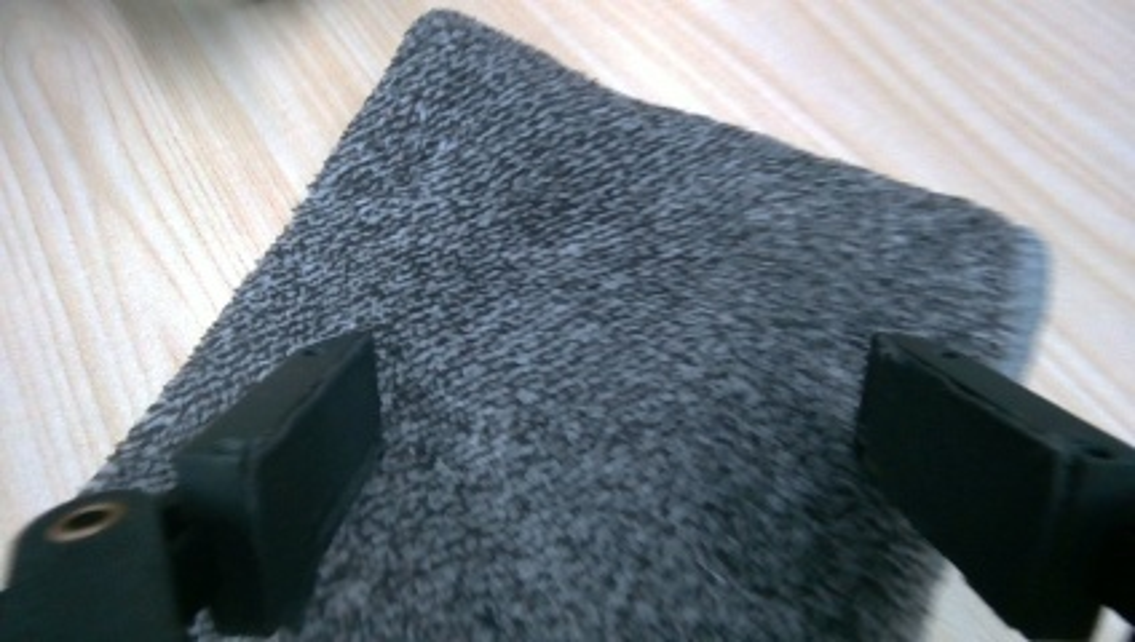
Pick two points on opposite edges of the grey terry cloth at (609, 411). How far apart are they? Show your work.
Physical size ≈ 12.2 cm
Opposite edges: (248, 278), (901, 519)
Size in the image = √((901 - 248)² + (519 - 278)²) = 696 px
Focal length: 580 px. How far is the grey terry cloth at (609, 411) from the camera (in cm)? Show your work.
Distance from the camera = focal length × physical size / size in the image = 580 × 12.2 / 696 = 10.2 cm
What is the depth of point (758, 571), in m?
0.090
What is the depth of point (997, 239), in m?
0.107
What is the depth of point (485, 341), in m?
0.103
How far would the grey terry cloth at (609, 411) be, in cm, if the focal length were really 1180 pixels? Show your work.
Distance from the camera = focal length × physical size / size in the image = 1180 × 12.2 / 696 = 20.7 cm
